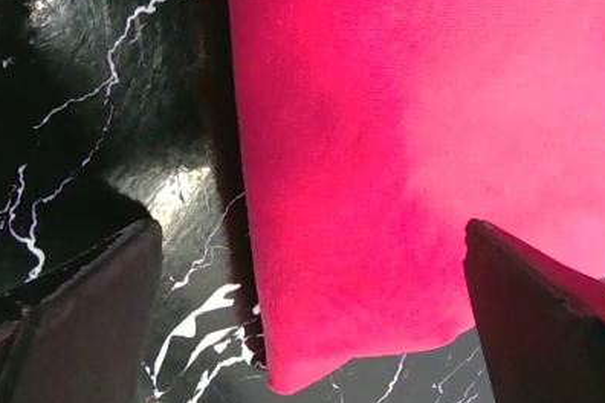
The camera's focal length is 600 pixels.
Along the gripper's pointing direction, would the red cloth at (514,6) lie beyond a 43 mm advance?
yes
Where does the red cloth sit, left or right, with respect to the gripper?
right
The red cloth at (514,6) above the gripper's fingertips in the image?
yes
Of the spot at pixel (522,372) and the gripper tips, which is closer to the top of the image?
the gripper tips
